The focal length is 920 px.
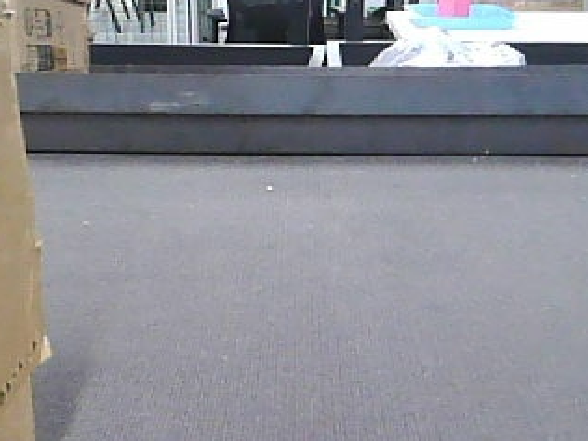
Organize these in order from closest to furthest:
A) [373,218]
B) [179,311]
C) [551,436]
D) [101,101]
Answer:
[551,436] < [179,311] < [373,218] < [101,101]

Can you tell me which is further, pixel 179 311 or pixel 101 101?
pixel 101 101

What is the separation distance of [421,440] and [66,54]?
3.373 feet

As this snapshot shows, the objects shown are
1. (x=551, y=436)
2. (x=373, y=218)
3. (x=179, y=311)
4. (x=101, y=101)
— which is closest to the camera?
(x=551, y=436)

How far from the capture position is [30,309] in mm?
431

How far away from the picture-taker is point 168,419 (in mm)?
448

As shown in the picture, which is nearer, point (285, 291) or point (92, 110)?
point (285, 291)

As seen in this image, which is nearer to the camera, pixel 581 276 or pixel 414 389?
pixel 414 389

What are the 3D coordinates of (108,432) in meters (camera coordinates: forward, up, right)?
(0.436, -0.102, -0.089)

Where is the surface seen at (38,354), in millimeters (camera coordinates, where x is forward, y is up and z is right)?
(479, -71, -135)

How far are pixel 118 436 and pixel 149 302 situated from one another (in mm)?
169

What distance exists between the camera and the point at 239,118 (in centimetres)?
95.9

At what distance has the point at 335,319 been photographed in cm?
56.7

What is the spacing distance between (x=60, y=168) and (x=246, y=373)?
509 millimetres

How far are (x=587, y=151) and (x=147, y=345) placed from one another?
585 millimetres

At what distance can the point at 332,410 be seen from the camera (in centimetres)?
46.0

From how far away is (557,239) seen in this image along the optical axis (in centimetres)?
70.3

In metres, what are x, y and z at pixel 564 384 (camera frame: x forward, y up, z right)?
(0.486, -0.087, 0.143)

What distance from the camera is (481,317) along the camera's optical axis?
56.9cm

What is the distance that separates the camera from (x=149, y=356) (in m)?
0.518

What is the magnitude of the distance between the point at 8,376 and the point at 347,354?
0.718 feet

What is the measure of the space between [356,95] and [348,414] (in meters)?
0.543

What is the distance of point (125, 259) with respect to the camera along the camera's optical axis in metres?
0.665
